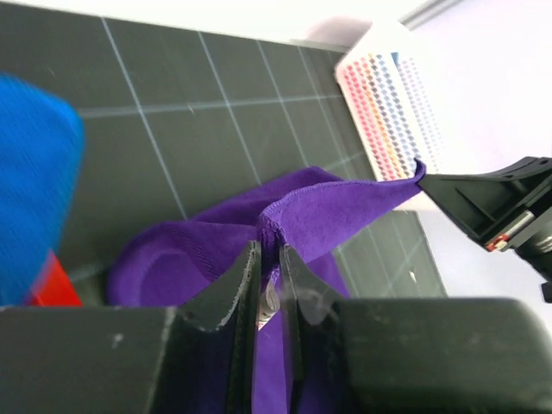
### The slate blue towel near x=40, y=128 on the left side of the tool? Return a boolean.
true

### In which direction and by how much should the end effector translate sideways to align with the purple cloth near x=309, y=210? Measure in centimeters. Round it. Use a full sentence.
Lining my fingers up with the purple cloth near x=309, y=210 takes a sideways move of 2 cm to the right.

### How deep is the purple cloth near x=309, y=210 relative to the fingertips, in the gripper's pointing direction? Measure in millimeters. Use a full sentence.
Moving straight along its axis, the tool tip reaches the level of the purple cloth near x=309, y=210 after 47 mm.

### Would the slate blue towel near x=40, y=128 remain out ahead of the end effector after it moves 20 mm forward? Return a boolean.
true

